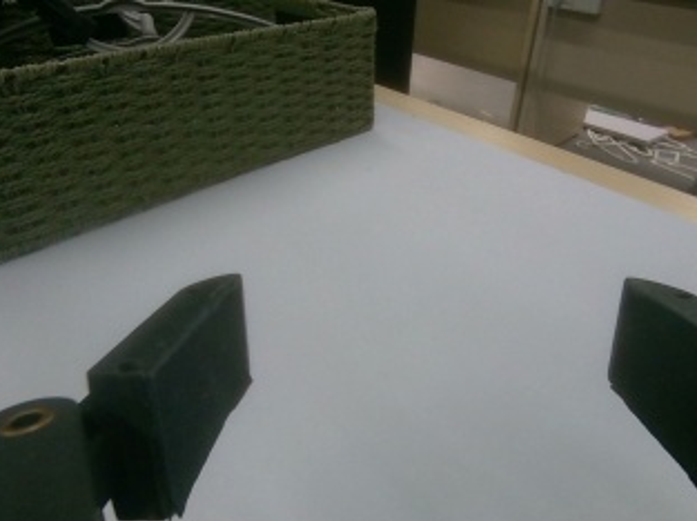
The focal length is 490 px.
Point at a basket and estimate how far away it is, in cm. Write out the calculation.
Location: (159, 123)
Opposite edges: (137, 48), (164, 201)
Apparent span = sqrt((164 - 137)**2 + (201 - 48)**2) = 155 px
Actual span ~ 11.7 cm
Depth = focal length * actual span / apparent span = 490 * 11.7 / 155 = 37.0 cm
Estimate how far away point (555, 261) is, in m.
0.357
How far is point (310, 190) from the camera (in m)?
0.430
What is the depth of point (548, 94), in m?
1.759
